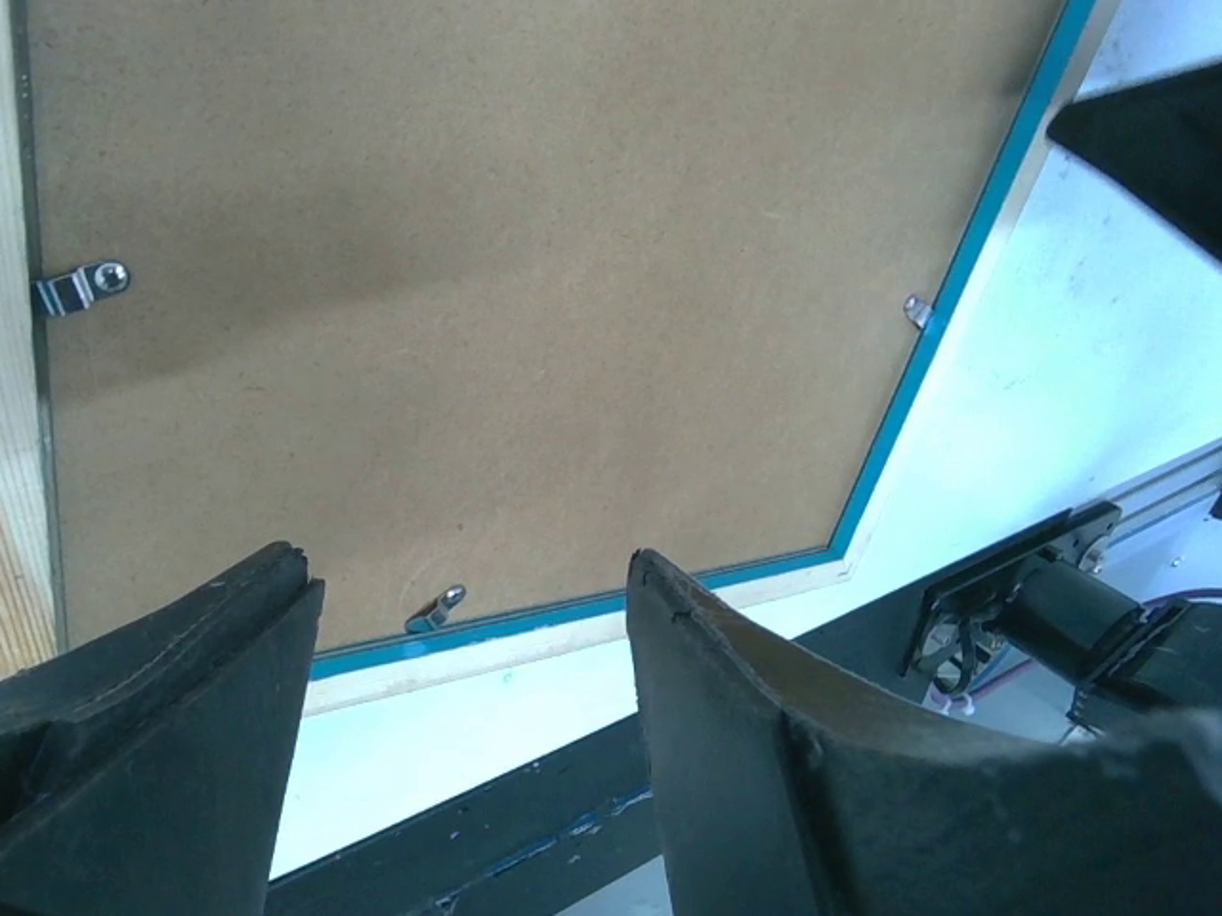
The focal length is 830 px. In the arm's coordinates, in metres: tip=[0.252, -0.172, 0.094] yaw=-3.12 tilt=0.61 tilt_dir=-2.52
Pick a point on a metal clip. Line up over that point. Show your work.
Metal clip: at (67, 294)
Going straight down, the gripper lands at: (315, 388)
Gap right in the image ~ -0.049 m
Gap up in the image ~ 0.034 m
Image right, in the arm's axes = (cos(yaw), sin(yaw)) = (cos(-3.12), sin(-3.12)) = (-1.000, -0.022)
Image up, in the arm's axes = (-sin(yaw), cos(yaw)) = (0.022, -1.000)
Move = gap right * image right + gap up * image up = -0.049 * (-1.000, -0.022) + 0.034 * (0.022, -1.000) = (0.050, -0.033) m
New position = tip + move = (0.252, -0.172) + (0.050, -0.033) = (0.302, -0.205) m
Length of the move = sqrt(0.050**2 + (-0.033)**2) = 0.060 m
Lined up before the move (within 0.02 m)? 0.060 >= 0.02, so no
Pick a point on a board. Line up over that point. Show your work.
Board: at (529, 239)
Going straight down, the gripper lands at: (315, 388)
Gap right in the image ~ 0.062 m
Gap up in the image ~ 0.030 m
Image right, in the arm's axes = (cos(yaw), sin(yaw)) = (cos(-3.12), sin(-3.12)) = (-1.000, -0.022)
Image up, in the arm's axes = (-sin(yaw), cos(yaw)) = (0.022, -1.000)
Move = gap right * image right + gap up * image up = 0.062 * (-1.000, -0.022) + 0.030 * (0.022, -1.000) = (-0.061, -0.031) m
New position = tip + move = (0.252, -0.172) + (-0.061, -0.031) = (0.191, -0.203) m
Length of the move = sqrt((-0.061)**2 + (-0.031)**2) = 0.068 m
Lined up before the move (within 0.02 m)? 0.068 >= 0.02, so no
